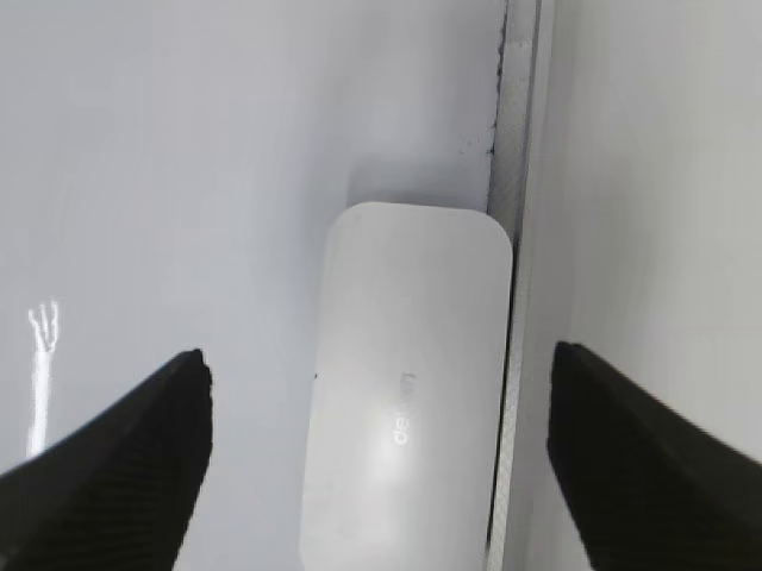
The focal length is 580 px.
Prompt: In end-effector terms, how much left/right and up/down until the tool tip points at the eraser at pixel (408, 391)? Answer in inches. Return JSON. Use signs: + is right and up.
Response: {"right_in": 0.5, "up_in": -2.2}

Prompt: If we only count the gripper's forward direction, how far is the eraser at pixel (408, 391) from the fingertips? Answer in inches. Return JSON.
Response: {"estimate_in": 2.8}

